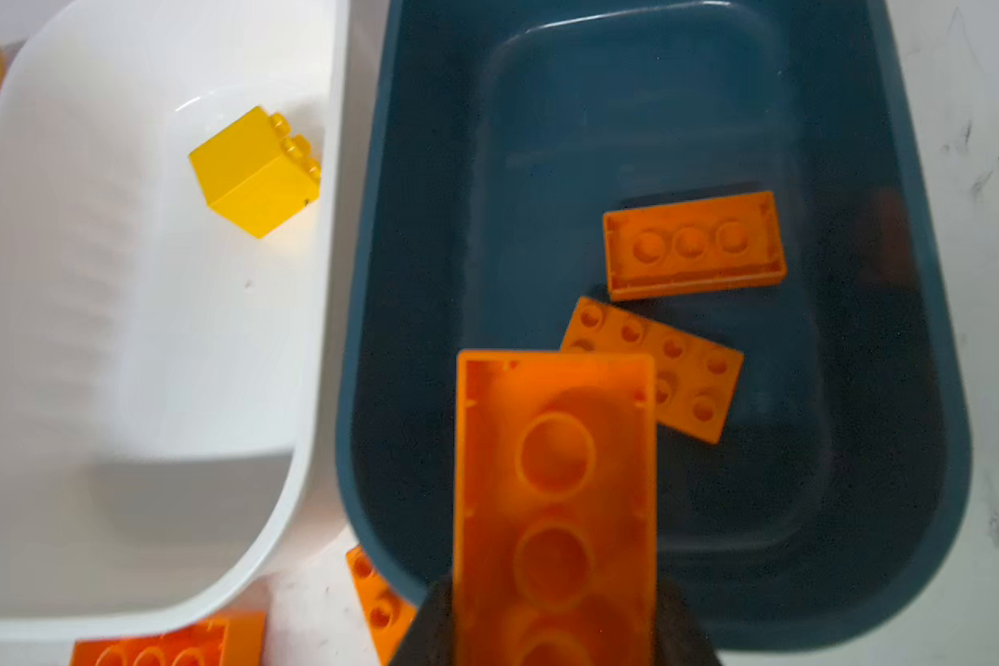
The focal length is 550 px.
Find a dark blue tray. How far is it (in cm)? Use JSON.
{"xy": [640, 45], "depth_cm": 25.0}
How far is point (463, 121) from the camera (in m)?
0.245
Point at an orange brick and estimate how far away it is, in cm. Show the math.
Location: (705, 245)
Edge pixels: (606, 257), (780, 237)
Apparent size = √((780 − 606)² + (257 − 237)²) = 175 px
Actual size ≈ 6.4 cm
Distance = focal length × actual size / apparent size = 550 × 6.4 / 175 = 20.1 cm
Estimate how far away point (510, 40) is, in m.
0.258
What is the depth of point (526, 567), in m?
0.079
